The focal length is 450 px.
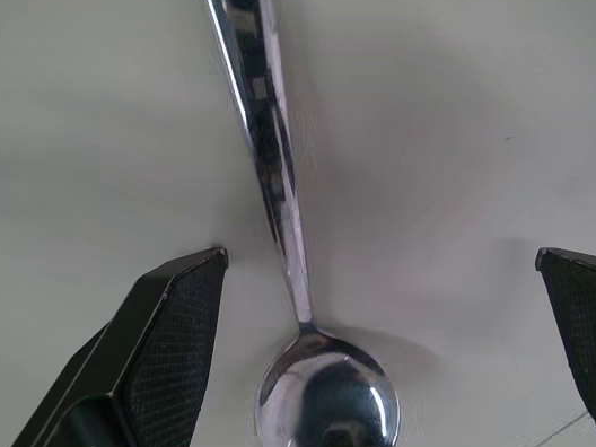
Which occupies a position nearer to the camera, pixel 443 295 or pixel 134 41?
pixel 134 41

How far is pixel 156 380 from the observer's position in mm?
65

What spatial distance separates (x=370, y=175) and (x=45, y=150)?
6.6 cm

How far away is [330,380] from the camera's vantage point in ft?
0.343

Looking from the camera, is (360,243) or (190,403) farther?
(360,243)

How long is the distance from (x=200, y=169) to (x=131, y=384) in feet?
0.152

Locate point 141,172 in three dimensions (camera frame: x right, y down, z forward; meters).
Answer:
(-0.032, -0.010, 0.091)

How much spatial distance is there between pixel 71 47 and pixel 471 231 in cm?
9.7

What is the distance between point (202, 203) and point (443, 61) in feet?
0.193

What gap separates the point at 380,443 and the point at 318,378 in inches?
0.89

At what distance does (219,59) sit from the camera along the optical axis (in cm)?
8.2

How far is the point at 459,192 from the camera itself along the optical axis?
0.353 feet

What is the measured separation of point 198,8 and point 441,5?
0.047 meters

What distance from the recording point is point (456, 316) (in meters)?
0.124

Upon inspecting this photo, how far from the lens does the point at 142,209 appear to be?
95mm

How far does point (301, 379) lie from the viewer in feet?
0.345

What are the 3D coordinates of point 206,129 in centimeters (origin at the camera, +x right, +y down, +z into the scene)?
(-1.8, -1.8, 8.8)

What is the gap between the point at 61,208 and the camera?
0.305 feet

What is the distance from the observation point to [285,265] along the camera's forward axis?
106 millimetres

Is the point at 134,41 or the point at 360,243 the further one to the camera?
the point at 360,243

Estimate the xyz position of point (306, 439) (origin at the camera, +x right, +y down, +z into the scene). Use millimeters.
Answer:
(2, 52, 105)
